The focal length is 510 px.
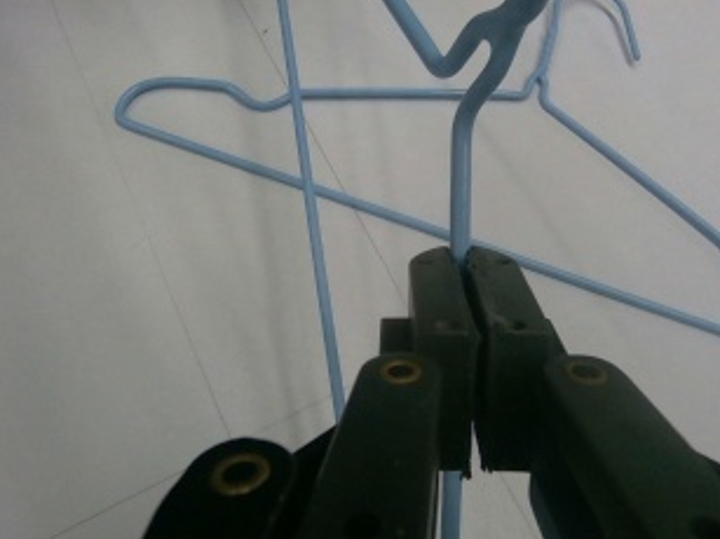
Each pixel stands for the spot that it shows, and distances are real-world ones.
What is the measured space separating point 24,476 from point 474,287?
203 mm

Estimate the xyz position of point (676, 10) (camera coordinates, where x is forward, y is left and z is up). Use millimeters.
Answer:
(313, -209, 171)

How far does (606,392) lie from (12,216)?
10.33 inches

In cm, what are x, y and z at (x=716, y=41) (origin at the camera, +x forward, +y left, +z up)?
(30.6, -23.2, 14.9)

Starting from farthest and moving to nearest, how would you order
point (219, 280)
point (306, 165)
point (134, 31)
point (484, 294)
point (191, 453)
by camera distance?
point (134, 31), point (306, 165), point (219, 280), point (191, 453), point (484, 294)

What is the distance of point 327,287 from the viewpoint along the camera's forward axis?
0.239m

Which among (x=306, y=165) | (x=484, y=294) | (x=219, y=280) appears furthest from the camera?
(x=306, y=165)

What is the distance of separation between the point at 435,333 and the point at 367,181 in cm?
19.1

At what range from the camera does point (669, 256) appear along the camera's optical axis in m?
0.252

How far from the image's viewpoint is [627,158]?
0.271 m

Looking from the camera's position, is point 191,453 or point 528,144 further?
point 528,144

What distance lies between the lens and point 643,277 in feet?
0.810

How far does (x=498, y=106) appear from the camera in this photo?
0.279 metres

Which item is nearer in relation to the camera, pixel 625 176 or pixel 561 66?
pixel 625 176

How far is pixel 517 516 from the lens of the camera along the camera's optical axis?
20.6 centimetres

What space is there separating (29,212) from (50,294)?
42 millimetres

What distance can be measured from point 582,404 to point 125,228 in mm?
229

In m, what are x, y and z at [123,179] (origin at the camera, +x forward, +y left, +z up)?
(0.253, 0.111, 0.043)

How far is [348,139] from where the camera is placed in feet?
0.876

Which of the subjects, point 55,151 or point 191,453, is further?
point 55,151

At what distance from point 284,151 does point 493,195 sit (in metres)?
0.109

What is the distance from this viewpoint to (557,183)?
10.38 inches

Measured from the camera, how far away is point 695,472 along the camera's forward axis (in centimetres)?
5.0
